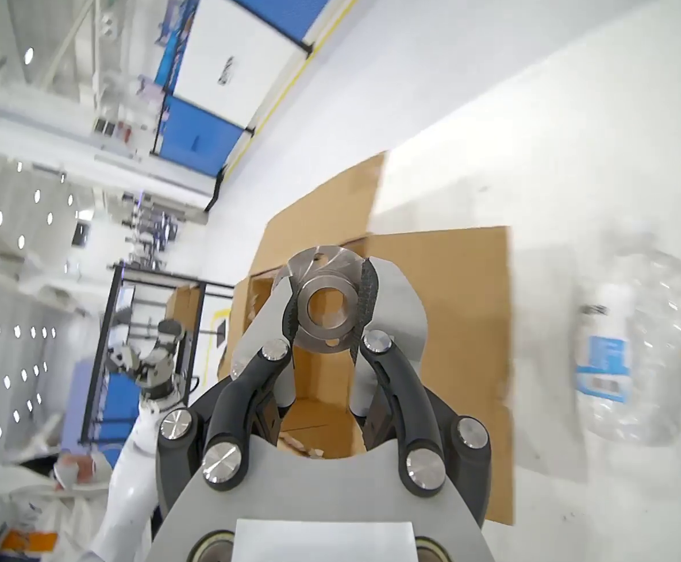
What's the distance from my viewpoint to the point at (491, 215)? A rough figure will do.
~0.3 metres.
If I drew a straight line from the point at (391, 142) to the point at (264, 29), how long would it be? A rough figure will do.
~2.0 metres.
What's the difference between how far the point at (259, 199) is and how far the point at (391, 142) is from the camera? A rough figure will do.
~1.4 metres.
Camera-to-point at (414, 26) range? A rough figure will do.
~1.5 metres.
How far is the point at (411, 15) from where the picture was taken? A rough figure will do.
~1.5 metres.
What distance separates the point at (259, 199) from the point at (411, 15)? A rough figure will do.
~2.0 metres.
